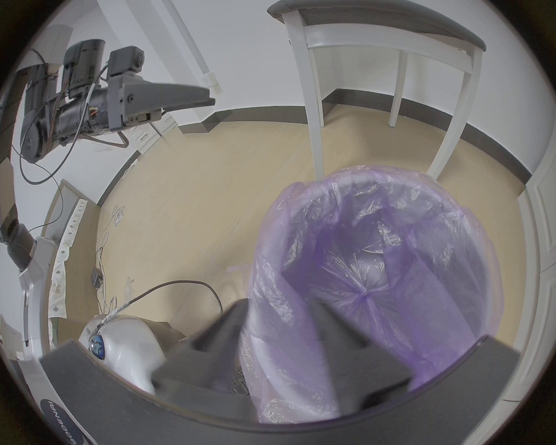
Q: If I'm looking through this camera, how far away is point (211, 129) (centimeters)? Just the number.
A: 95.6
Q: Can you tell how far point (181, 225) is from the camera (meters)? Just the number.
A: 0.546
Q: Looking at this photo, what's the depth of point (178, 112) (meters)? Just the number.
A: 0.908
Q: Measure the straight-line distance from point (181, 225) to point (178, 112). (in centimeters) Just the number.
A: 106.3
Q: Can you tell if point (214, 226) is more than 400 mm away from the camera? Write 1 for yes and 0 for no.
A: 1
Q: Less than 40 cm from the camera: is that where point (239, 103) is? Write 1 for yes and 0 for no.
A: 0
